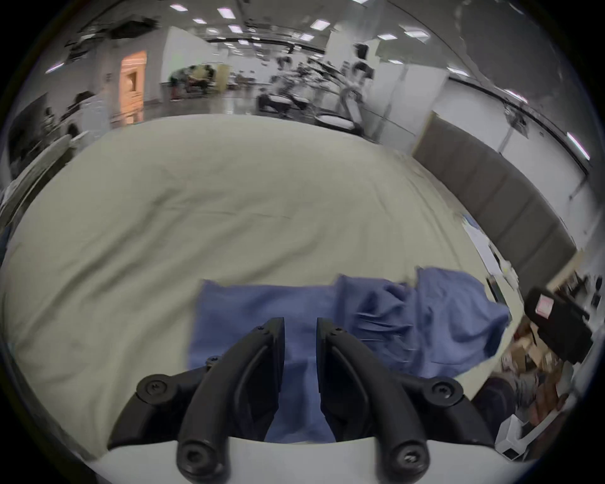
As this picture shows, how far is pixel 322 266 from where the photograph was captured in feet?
0.678

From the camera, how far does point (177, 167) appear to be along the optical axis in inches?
11.12

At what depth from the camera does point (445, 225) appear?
38.7 centimetres

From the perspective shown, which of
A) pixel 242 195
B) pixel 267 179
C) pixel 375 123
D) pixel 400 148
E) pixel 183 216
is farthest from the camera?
pixel 375 123

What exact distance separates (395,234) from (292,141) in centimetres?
40.6

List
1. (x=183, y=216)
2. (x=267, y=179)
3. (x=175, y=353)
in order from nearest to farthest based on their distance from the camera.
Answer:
1. (x=175, y=353)
2. (x=183, y=216)
3. (x=267, y=179)

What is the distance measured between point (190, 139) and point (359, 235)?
20.31 inches

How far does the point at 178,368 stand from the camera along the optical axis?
101 mm

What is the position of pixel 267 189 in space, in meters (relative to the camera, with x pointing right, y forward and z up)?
(-0.058, 0.284, 0.088)

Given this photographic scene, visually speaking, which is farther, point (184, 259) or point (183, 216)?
point (183, 216)

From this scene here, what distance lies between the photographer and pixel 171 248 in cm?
17.1

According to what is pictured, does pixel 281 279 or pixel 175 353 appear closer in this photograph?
pixel 175 353

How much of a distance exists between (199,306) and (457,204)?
2.916 feet

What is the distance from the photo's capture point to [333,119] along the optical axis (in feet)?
6.680

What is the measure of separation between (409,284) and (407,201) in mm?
279

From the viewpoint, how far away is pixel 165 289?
140 millimetres

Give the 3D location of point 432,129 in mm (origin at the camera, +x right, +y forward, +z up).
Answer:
(805, 767, 707)

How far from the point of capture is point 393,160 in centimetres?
65.8

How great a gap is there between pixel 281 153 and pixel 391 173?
0.369m

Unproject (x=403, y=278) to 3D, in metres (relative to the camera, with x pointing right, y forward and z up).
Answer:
(0.141, 0.224, -0.050)

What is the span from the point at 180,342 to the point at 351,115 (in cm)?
282.8

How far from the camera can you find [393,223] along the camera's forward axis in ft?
1.020

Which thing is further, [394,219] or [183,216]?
[394,219]
